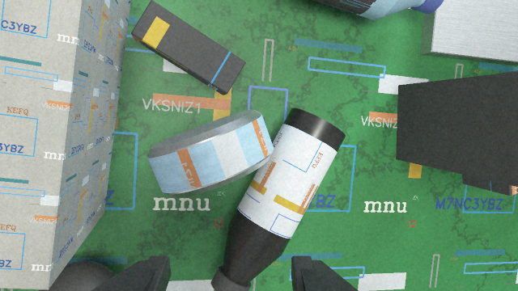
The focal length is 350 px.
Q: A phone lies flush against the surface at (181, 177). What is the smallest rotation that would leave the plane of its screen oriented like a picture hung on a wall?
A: about 54 degrees
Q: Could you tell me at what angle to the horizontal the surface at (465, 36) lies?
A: about 0 degrees
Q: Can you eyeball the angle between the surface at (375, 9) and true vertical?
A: about 18 degrees
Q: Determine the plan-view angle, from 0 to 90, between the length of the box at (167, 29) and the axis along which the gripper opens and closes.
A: about 32 degrees
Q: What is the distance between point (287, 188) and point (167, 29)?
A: about 145 mm
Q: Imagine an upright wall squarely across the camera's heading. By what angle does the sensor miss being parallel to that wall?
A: about 76 degrees
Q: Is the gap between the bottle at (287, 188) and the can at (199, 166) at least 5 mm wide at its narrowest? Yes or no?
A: yes
